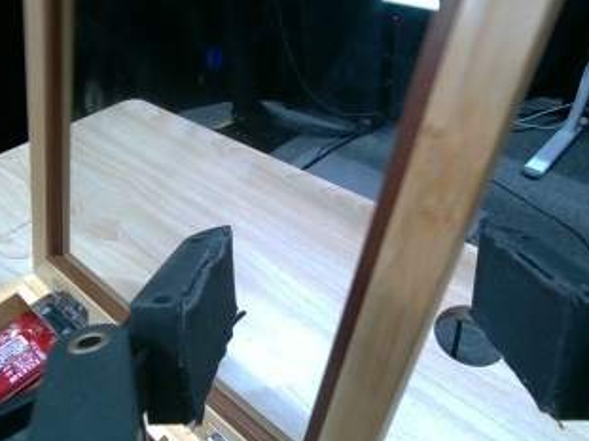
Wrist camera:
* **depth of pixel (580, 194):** 133.2 cm
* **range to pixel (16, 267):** 36.8 cm
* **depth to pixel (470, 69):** 9.0 cm
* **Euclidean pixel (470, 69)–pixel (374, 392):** 9.1 cm
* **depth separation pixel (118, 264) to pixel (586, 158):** 125.1 cm
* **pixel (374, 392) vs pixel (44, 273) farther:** pixel (44, 273)
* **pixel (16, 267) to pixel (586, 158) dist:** 175.7 cm
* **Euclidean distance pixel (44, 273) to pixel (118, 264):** 6.1 cm
